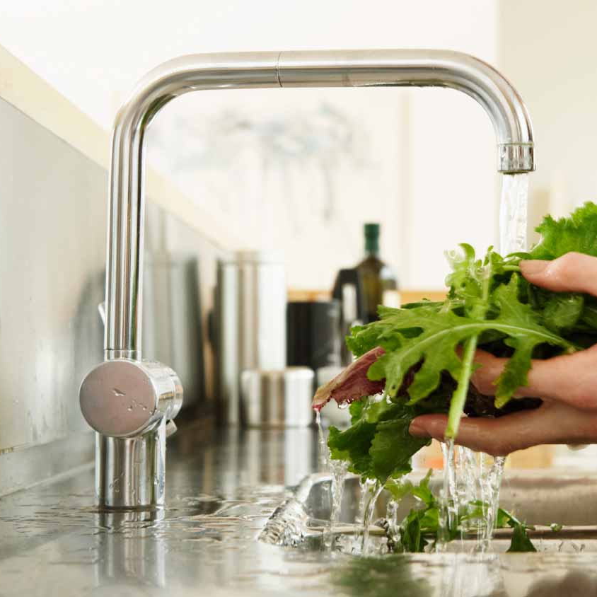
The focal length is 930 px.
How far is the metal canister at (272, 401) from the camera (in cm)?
161.2
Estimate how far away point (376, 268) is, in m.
2.236
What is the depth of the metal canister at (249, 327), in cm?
177.6
